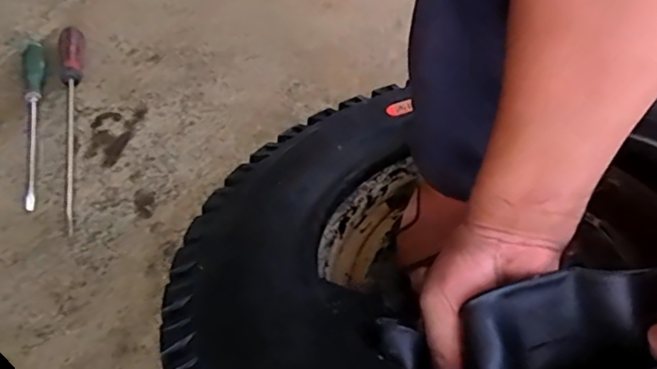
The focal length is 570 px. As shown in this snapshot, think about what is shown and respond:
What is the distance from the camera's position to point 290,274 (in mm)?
442

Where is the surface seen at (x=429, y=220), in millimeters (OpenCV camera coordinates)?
(84, 30, 471)

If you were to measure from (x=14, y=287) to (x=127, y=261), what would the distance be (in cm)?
13.0

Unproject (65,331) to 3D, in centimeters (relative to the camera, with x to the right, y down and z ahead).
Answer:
(-28.2, 15.7, 60.7)

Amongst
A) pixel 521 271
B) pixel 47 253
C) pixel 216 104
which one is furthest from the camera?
pixel 216 104

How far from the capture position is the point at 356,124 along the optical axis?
588 millimetres

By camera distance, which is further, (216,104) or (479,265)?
(216,104)

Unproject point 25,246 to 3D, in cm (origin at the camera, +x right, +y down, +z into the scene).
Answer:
(-36.3, 7.4, 67.9)

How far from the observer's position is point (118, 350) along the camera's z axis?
593 millimetres

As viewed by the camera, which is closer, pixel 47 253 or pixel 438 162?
pixel 438 162

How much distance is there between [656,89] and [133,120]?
26.67 inches

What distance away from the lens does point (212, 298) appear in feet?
1.391

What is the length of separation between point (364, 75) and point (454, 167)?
0.411 metres

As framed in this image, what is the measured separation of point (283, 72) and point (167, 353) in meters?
0.558

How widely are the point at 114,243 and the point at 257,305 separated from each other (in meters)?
0.329

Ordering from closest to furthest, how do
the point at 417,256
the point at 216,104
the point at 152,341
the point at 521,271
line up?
the point at 521,271 < the point at 417,256 < the point at 152,341 < the point at 216,104

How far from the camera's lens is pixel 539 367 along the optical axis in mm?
356

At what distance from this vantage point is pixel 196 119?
0.802 m

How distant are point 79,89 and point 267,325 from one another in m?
0.607

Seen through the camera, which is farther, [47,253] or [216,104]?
[216,104]

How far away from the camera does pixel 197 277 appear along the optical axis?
0.443m

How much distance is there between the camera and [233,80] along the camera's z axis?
84.5cm

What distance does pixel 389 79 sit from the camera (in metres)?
0.825
